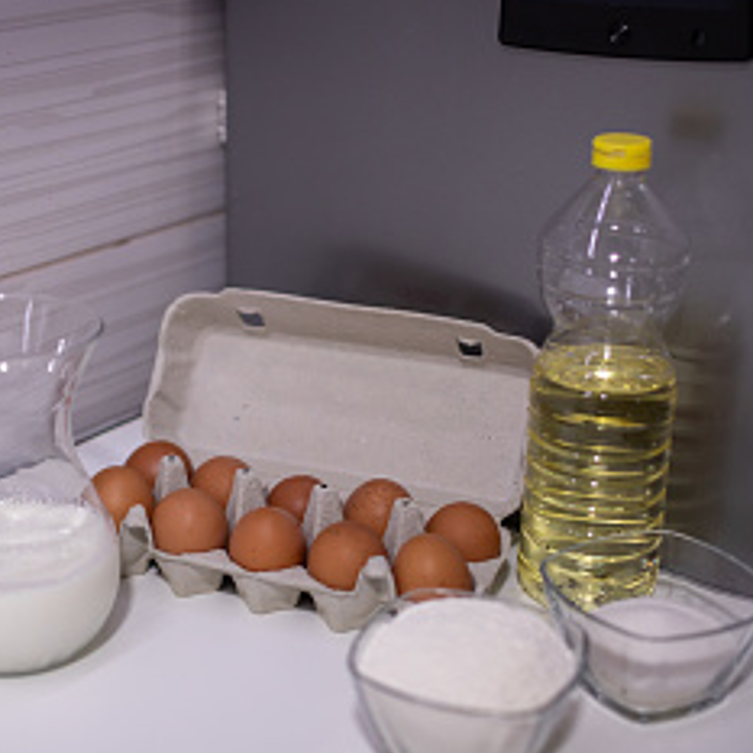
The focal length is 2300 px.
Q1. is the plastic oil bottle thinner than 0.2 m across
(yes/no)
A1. Yes

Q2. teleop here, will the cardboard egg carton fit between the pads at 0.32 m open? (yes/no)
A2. Yes

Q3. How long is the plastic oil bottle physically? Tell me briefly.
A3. I'd put the plastic oil bottle at 0.26 m.

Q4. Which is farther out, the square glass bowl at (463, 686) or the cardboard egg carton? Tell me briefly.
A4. It would be the cardboard egg carton.

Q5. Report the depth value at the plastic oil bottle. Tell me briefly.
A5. That's 1.31 m.

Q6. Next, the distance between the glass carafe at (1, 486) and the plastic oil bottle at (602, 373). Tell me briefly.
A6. It comes to 0.35 m.

